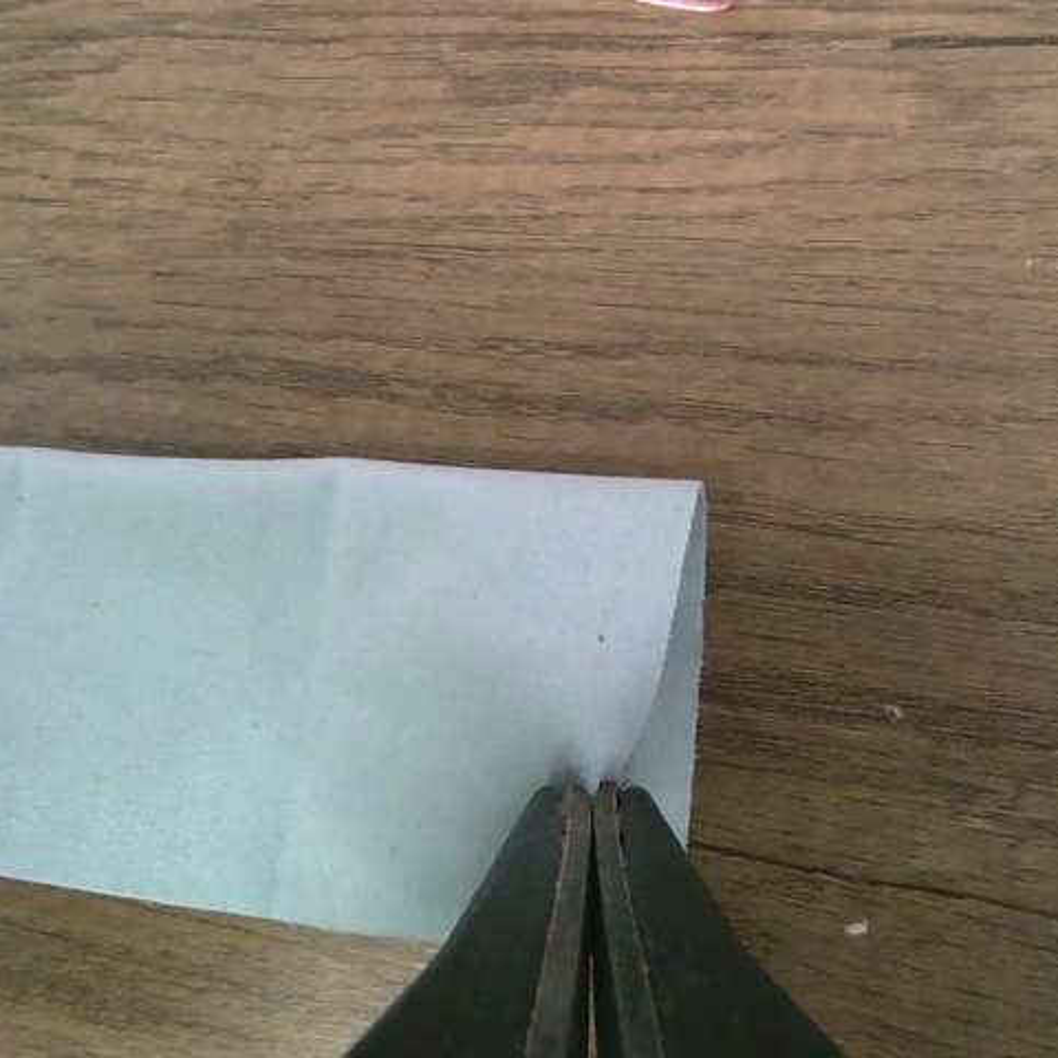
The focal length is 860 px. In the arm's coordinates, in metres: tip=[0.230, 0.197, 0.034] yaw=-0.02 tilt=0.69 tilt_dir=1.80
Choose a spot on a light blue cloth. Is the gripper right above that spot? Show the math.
Light blue cloth: at (254, 688)
Where the gripper would land: (589, 839)
Offset right in the image: about -0.052 m
Offset up in the image: about 0.017 m
Image right, in the arm's axes = (cos(yaw), sin(yaw)) = (cos(-0.02), sin(-0.02)) = (1.000, -0.020)
Image up, in the arm's axes = (-sin(yaw), cos(yaw)) = (0.020, 1.000)
Move = offset right * image right + offset up * image up = -0.052 * (1.000, -0.020) + 0.017 * (0.020, 1.000) = (-0.052, 0.018) m
Target = tip + move = (0.230, 0.197) + (-0.052, 0.018) = (0.178, 0.215) m
Length of the move = sqrt((-0.052)^2 + 0.018^2) = 0.055 m
Lined up (within 0.02 m)? 0.055 >= 0.02, so no
